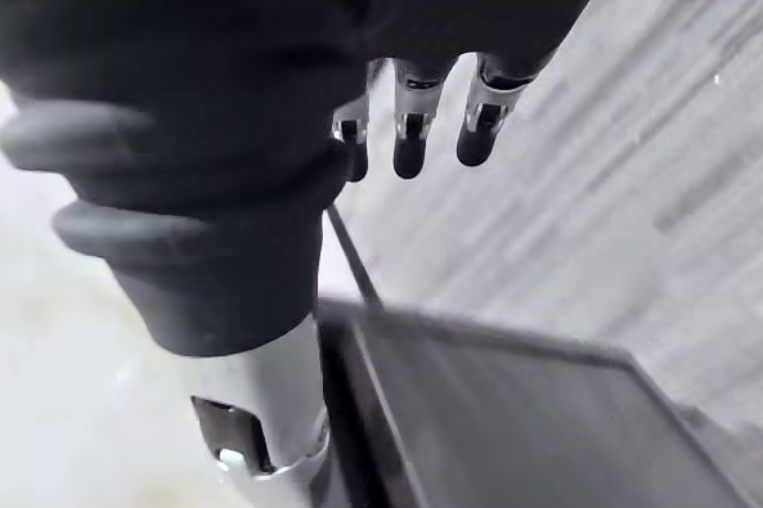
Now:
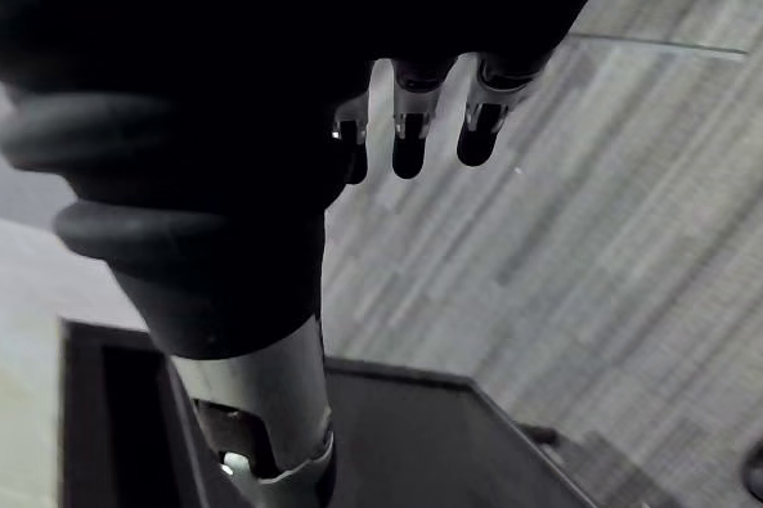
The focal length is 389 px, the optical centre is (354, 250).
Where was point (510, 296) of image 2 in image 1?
[671, 246]
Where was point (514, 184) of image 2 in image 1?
[706, 99]
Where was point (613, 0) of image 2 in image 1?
out of view
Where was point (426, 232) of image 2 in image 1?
[569, 154]
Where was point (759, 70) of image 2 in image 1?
out of view
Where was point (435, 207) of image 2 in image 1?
[587, 124]
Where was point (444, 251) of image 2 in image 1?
[589, 180]
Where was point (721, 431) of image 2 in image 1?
out of view
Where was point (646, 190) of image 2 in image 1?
out of view
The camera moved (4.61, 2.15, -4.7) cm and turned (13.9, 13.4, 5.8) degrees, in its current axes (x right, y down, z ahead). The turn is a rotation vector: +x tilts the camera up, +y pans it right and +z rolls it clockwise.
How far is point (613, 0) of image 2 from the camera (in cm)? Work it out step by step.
In image 1: out of view, so can't triangulate
Depth by eye ≈ 72.0 cm
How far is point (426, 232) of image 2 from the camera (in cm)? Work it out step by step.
In image 1: (569, 154)
Lens distortion: small
Corrected for the turn = (569, 154) rotated by (-13.9, -13.4, -5.8) degrees = (452, 240)
Shift in x = 452 − 426 = 26 px
Pixels from centre = 452 − 354 = 98 px
Depth = (focal length × move right − pixels from centre × move ahead) ÷ shift = (389 × 4.61 − 98 × (-4.7)) ÷ 26 = (1793.29 − (-460.6)) ÷ 26 = 2253.89 ÷ 26 = 86.7 cm
